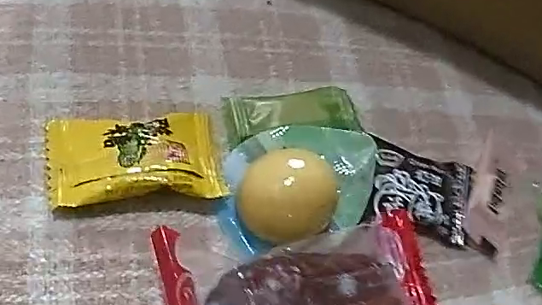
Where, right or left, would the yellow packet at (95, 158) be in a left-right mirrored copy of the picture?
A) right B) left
A) right
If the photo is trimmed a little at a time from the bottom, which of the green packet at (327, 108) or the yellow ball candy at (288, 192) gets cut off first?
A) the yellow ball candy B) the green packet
A) the yellow ball candy
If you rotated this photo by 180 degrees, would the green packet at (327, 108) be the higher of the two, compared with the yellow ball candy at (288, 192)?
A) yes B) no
B) no
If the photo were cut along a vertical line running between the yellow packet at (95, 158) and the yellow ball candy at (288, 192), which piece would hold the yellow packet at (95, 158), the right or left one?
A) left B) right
A) left
